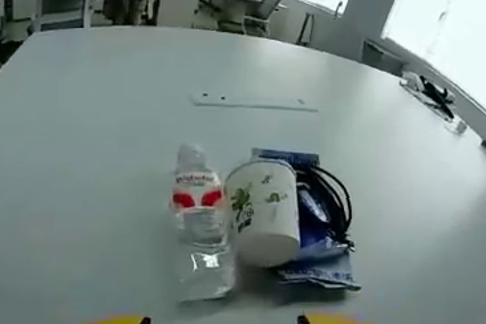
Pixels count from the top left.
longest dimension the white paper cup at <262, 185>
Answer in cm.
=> About 9.6 cm
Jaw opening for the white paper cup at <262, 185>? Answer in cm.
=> About 5.8 cm
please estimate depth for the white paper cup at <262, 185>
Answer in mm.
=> About 239 mm
